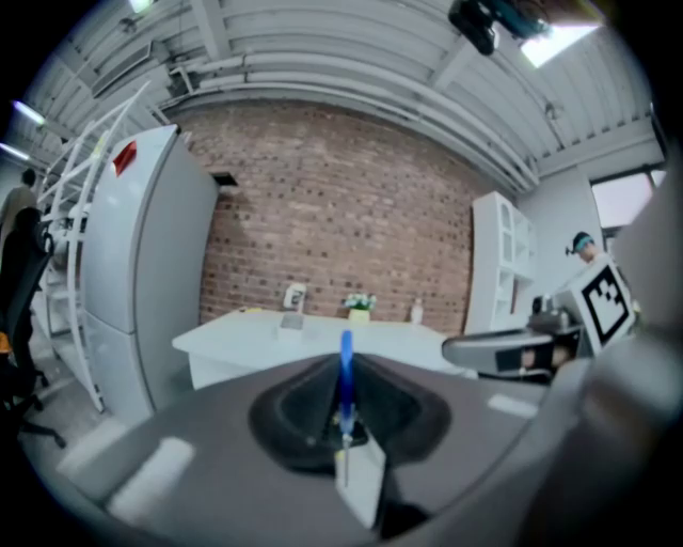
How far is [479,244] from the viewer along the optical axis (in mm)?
1177

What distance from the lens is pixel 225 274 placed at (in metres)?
0.90

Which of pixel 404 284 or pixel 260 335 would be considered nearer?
pixel 260 335

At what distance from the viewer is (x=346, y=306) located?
3.423ft

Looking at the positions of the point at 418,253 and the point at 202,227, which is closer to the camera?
the point at 202,227

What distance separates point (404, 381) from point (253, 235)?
1.09 m

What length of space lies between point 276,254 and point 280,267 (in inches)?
3.28

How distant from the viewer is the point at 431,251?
118.6cm

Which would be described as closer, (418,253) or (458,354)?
(458,354)

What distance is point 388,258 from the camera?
1107 millimetres

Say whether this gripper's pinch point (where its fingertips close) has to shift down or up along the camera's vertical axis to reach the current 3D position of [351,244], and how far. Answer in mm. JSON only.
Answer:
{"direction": "up", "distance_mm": 249}

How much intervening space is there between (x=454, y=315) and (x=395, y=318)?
24.40 inches

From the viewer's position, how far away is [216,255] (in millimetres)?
882

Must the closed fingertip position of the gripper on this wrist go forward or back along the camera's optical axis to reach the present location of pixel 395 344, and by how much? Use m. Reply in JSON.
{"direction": "forward", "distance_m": 0.539}

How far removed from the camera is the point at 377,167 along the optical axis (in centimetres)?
110.3

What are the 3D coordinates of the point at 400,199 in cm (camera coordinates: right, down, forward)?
(44.9, -57.3, 113.6)

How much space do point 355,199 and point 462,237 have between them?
3.452ft

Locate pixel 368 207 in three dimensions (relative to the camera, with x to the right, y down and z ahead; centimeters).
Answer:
(18.6, -46.5, 108.2)

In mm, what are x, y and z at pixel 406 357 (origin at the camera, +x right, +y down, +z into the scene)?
(232, 306, 527)

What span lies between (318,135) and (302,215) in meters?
0.70

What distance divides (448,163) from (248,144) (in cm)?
182.6

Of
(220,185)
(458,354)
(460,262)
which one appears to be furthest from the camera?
(460,262)

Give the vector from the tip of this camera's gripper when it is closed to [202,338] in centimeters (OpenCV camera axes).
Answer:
(-46.7, 15.8, 29.8)

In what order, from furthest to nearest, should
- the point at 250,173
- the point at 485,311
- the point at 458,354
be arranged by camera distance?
the point at 485,311 > the point at 250,173 > the point at 458,354

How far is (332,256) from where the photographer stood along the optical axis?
40.53 inches

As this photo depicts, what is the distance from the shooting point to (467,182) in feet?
4.34

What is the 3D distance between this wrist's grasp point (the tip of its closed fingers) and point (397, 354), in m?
0.55
